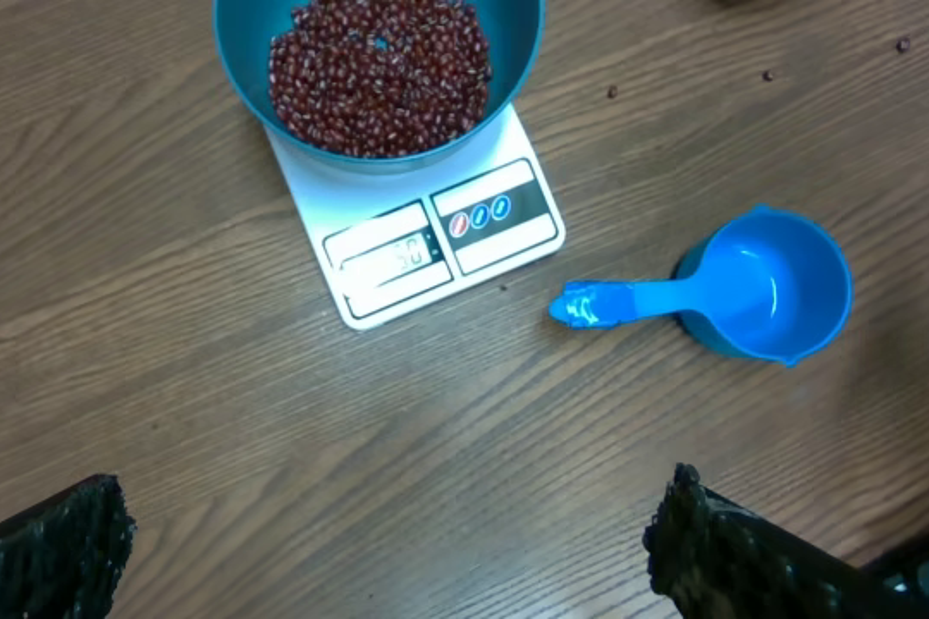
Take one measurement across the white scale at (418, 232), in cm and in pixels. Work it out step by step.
True size ≈ 15.2 cm
Opposite edges: (309, 234), (530, 143)
Size in the image = sqrt((530 - 309)^2 + (234 - 143)^2) = 239 px
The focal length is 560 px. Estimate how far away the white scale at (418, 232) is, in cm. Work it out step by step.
Distance from the camera = focal length * true size / size in the image = 560 * 15.2 / 239 = 35.6 cm
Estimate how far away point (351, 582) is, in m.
0.34
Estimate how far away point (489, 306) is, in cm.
36.7
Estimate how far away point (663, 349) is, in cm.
36.3
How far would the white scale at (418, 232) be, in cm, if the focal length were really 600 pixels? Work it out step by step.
Distance from the camera = focal length * true size / size in the image = 600 * 15.2 / 239 = 38.2 cm
